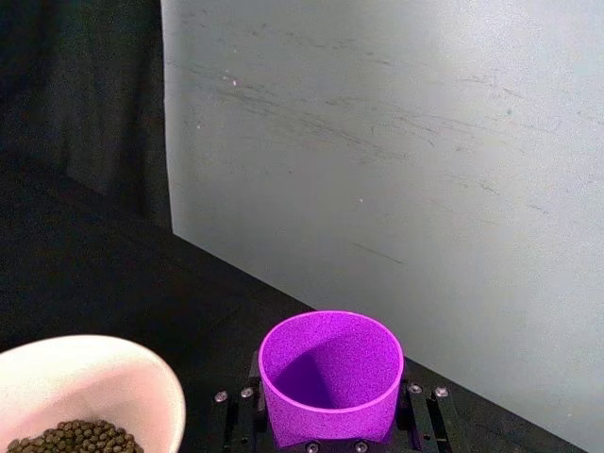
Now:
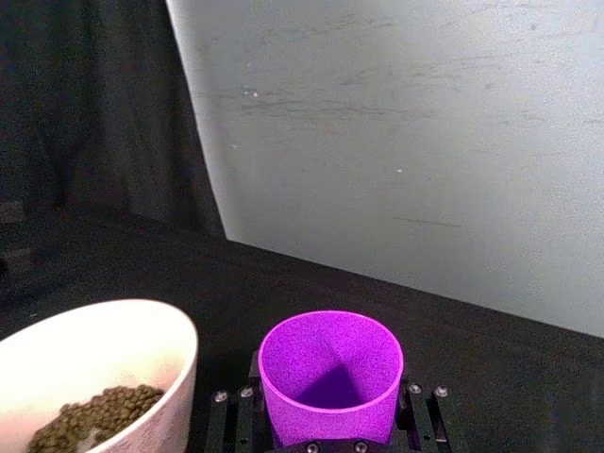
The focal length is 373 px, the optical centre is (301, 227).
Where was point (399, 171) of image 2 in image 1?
[361, 200]
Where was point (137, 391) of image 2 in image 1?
[96, 428]
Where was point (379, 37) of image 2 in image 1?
[374, 71]
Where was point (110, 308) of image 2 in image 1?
[85, 344]
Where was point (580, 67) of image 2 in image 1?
[536, 158]
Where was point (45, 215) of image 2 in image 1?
out of view
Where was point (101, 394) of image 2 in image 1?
[56, 427]
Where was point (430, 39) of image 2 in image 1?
[420, 89]
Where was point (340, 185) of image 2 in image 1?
[300, 197]
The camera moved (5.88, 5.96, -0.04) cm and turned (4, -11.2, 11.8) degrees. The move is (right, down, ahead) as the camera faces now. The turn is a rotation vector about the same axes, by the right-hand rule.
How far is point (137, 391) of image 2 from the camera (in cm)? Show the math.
Match in image 1: (96, 428)
Lens distortion: small
Corrected for the turn = (96, 428) rotated by (-4, 11.2, -11.8) degrees = (221, 476)
Disparity in y = 476 − 391 = 85 px
Pixels from centre = 476 − 227 = 249 px
Depth = (focal length × move down − pixels from centre × move ahead) ÷ disparity = (373 × 5.96 − 249 × (-0.04)) ÷ 85 = (2223.08 − (-9.96)) ÷ 85 = 2233.04 ÷ 85 = 26.3 cm
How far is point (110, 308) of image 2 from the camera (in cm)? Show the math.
Match in image 1: (85, 344)
Lens distortion: small
Corrected for the turn = (85, 344) rotated by (-4, 11.2, -11.8) degrees = (197, 395)
Disparity in x = 197 − 110 = 87 px
Pixels from centre = 197 − 301 = -104 px
Depth = (focal length × move right − pixels from centre × move ahead) ÷ disparity = (373 × 5.88 − (-104) × (-0.04)) ÷ 87 = (2193.24 − 4.16) ÷ 87 = 2189.08 ÷ 87 = 25.2 cm
